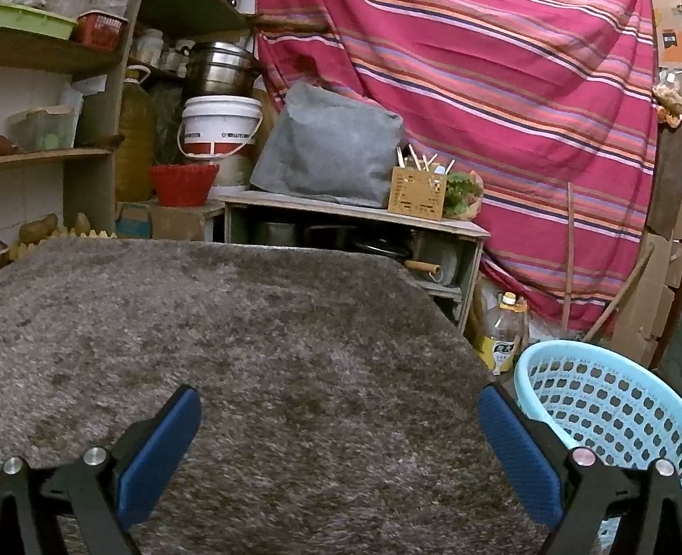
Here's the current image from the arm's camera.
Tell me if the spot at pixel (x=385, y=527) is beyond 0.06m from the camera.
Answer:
Yes.
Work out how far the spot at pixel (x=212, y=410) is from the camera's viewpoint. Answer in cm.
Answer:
Around 21.0cm.
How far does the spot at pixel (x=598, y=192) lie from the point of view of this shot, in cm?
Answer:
Around 113.1cm.
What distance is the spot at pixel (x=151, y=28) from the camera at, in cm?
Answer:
Around 91.3cm.
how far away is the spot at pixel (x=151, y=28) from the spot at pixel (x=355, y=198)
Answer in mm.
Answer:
Around 1094mm.
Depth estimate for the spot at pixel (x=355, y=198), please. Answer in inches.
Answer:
Around 38.3in.
